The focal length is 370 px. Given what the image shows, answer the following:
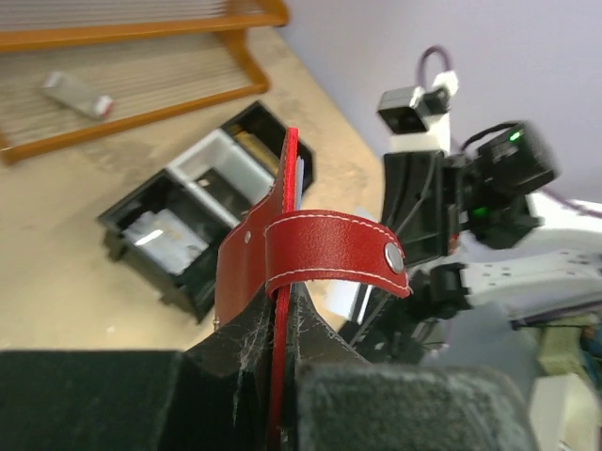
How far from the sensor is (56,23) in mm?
537

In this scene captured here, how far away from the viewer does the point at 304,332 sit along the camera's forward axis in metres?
0.092

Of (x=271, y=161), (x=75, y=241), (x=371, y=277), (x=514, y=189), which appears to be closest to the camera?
(x=371, y=277)

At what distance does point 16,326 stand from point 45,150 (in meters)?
0.235

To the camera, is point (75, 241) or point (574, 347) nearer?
point (75, 241)

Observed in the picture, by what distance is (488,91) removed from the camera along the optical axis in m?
0.736

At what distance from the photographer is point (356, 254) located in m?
0.100

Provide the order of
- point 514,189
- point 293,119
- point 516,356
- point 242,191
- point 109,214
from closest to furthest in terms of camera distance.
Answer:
point 514,189
point 109,214
point 242,191
point 293,119
point 516,356

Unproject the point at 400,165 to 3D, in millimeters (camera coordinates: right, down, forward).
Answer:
(89, -60, 346)

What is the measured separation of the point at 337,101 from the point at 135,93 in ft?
1.662

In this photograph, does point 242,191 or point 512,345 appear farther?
point 512,345

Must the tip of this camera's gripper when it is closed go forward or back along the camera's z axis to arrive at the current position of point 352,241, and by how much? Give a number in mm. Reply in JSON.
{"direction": "back", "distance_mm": 46}

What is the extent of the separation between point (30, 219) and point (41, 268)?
67mm

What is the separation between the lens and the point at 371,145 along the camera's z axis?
939mm

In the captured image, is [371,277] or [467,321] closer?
[371,277]

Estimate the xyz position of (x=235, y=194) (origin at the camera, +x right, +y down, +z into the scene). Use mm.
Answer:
(-119, -57, 623)

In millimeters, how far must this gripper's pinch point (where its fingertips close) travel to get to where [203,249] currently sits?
429

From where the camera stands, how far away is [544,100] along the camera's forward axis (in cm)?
68.7

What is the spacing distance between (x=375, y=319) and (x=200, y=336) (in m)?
0.334

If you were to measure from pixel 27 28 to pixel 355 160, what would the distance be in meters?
0.630

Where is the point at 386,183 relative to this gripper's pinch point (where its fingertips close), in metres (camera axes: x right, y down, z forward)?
(0.086, -0.068, 0.207)

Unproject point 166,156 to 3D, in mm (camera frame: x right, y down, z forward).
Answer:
(-229, -118, 597)

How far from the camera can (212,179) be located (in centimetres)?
61.0

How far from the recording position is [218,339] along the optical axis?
8.6 cm

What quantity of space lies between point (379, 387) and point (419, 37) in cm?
87.4

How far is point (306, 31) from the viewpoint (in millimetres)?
909

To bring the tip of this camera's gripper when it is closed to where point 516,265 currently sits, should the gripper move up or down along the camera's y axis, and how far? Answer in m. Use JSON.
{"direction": "down", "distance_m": 0.034}
